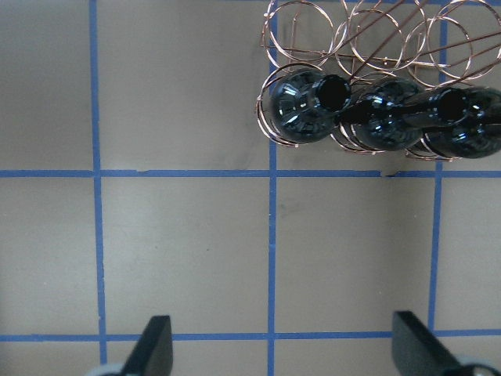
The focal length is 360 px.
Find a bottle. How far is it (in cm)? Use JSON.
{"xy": [318, 98], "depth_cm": 25.3}
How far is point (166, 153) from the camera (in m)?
0.504
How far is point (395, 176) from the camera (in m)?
0.518
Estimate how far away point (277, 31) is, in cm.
49.4
